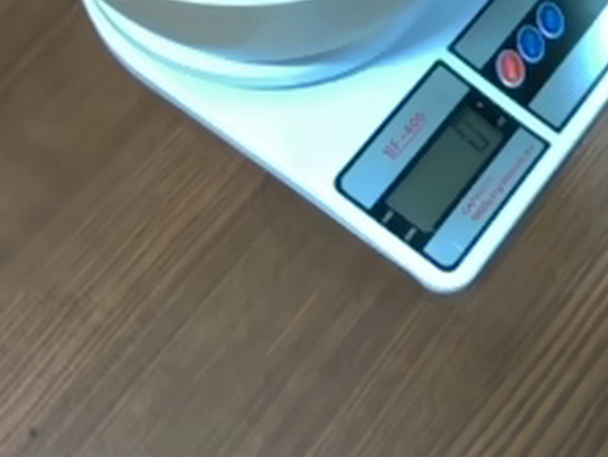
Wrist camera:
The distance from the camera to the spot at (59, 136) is 37.7cm.
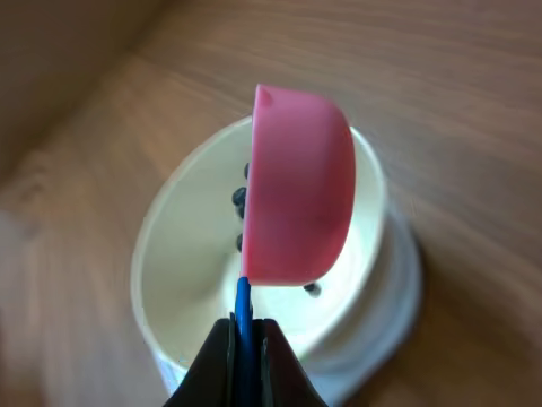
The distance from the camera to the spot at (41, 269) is 52.5cm.
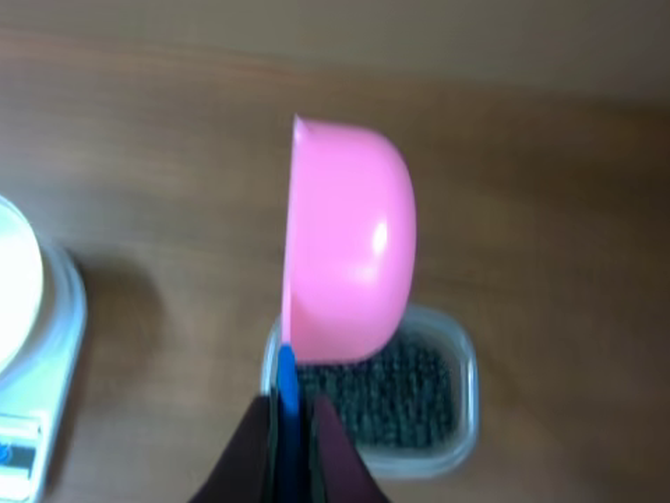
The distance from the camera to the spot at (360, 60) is 51.3cm.
